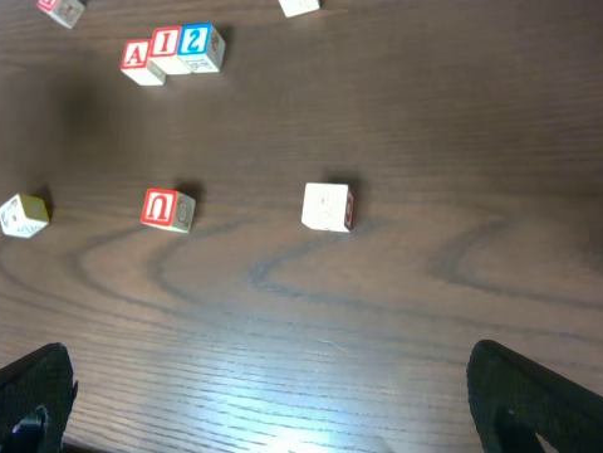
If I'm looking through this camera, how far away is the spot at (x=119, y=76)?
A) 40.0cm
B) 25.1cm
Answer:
A
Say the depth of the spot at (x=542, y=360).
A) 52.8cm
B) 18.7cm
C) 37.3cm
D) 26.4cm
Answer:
D
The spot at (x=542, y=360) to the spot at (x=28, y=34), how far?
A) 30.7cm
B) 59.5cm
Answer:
B
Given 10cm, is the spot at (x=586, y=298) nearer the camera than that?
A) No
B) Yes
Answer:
A
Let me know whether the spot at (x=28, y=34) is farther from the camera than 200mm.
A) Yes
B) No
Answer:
A
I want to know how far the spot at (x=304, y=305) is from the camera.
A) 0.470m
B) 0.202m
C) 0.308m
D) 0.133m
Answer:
C
